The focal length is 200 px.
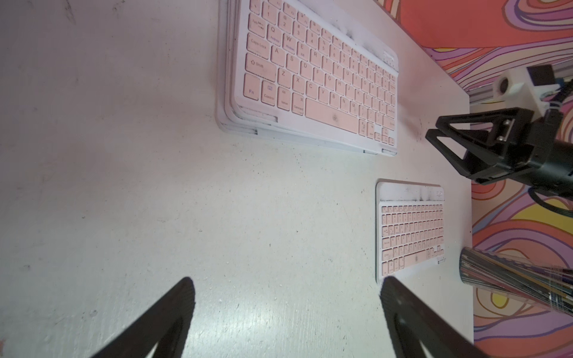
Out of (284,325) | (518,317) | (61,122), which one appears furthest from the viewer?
(518,317)

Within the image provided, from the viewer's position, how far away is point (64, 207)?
0.422 feet

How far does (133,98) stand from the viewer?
0.151 meters

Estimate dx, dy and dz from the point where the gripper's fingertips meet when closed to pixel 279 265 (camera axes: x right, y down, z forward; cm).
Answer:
(-0.9, 3.9, 11.8)

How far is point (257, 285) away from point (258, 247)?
3.5 cm

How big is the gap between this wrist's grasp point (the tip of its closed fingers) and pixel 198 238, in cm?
10.8

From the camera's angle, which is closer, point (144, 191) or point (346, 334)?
point (144, 191)

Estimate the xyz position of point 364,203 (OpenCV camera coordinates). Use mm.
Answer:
(113, 38, 296)

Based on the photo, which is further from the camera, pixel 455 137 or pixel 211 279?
pixel 455 137

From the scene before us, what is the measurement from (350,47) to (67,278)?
320 millimetres

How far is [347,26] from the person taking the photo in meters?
0.242

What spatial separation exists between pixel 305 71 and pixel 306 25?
46 millimetres

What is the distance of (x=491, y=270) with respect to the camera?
0.447 metres

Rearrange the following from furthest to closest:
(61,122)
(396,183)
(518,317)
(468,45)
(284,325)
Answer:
(518,317), (468,45), (396,183), (284,325), (61,122)

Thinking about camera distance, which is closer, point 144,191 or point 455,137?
point 144,191

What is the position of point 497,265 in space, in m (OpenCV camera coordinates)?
(0.465, 0.186, 0.442)

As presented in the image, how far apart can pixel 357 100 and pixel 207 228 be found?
0.711ft

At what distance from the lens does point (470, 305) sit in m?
0.517

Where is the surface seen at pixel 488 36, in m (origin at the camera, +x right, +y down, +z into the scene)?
(0.433, -0.282, 0.430)

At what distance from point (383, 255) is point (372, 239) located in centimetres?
3.3

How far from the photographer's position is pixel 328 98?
0.221m

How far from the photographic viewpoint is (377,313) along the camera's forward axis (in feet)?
0.990

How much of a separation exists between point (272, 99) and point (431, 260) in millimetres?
437

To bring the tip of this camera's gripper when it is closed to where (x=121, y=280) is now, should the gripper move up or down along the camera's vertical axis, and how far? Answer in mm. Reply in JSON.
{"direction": "down", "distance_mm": 19}

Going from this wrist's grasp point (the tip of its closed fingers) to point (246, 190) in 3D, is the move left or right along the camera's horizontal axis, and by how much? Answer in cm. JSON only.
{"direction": "left", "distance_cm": 4.1}

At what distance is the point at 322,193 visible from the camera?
251 millimetres

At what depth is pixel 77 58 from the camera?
13.5 cm
